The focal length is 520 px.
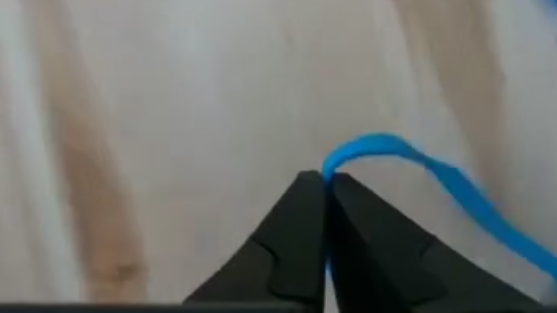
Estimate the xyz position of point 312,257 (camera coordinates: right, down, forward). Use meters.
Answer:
(0.004, 0.014, 0.071)

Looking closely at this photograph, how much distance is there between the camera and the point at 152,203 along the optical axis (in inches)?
5.20

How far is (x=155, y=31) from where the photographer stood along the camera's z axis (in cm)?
13.2

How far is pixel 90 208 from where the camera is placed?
5.21 inches

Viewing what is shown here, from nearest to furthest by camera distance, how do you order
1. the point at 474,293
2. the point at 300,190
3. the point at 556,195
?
the point at 474,293, the point at 300,190, the point at 556,195

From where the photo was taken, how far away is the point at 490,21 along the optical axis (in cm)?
13.1

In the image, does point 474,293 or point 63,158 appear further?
point 63,158

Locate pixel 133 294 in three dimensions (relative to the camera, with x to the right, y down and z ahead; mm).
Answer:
(-36, 34, 132)

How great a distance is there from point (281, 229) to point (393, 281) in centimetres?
2.1

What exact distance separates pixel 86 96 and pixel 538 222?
119mm

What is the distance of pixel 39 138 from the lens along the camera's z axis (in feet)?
0.435

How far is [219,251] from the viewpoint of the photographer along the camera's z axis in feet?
0.433

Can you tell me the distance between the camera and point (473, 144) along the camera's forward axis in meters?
0.131

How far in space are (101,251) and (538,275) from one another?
10.9cm

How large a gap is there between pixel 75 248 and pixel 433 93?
0.324 feet

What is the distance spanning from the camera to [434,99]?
13.1 cm

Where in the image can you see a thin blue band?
(463, 192)
